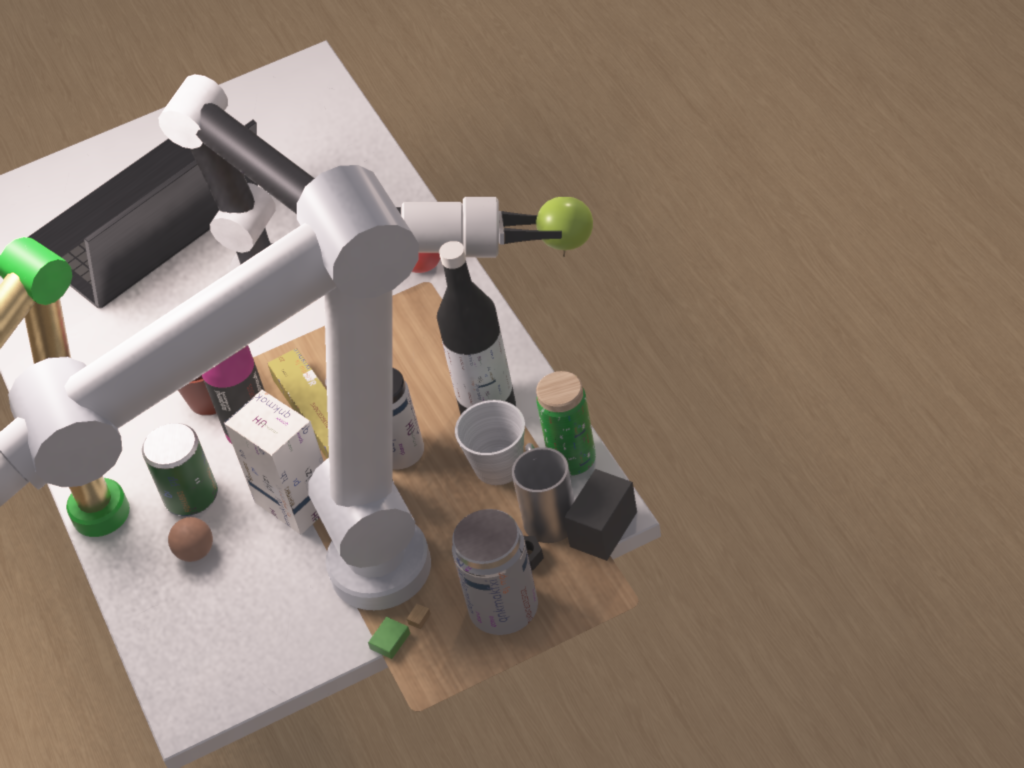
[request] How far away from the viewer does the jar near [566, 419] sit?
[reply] Close to 2.53m.
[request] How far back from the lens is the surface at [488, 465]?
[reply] Around 2.59m.
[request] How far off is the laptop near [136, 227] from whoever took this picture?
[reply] 2.84m from the camera.
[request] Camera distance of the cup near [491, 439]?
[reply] Depth: 2.66m.
